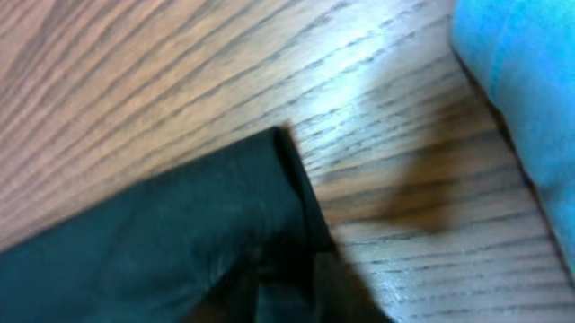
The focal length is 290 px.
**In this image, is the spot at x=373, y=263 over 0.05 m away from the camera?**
yes

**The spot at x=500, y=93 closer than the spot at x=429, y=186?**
yes

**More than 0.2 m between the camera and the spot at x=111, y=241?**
no

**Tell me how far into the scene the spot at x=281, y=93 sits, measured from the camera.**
0.108 m

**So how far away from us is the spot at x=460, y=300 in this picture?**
0.101 m

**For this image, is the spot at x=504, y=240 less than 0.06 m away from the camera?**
no

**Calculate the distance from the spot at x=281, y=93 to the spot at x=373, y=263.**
0.073 m

